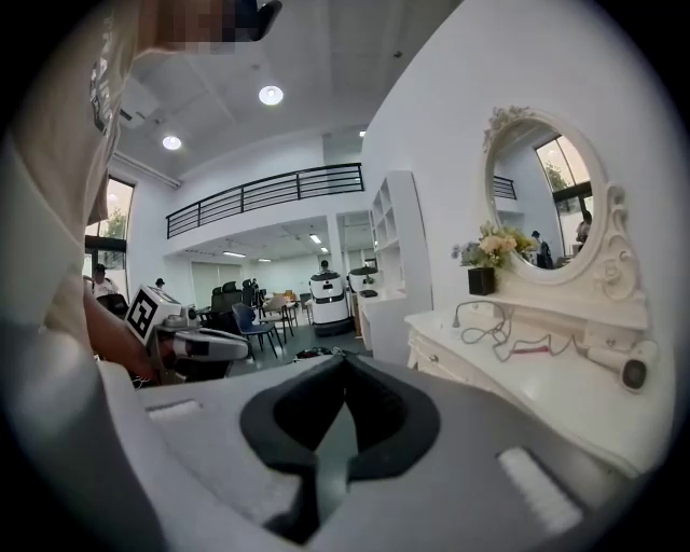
Query: Estimate the camera's range to the point at [335, 215]. Give it in cm. Round it. Leave out the unit.
Result: 357
Query: Estimate the camera's range to the point at [194, 270]. Give it in cm. Round it. Leave out the unit.
Result: 448
Query: Estimate the camera's range to the point at [371, 124]. Give it in cm. Round it. Leave out the unit.
Result: 215
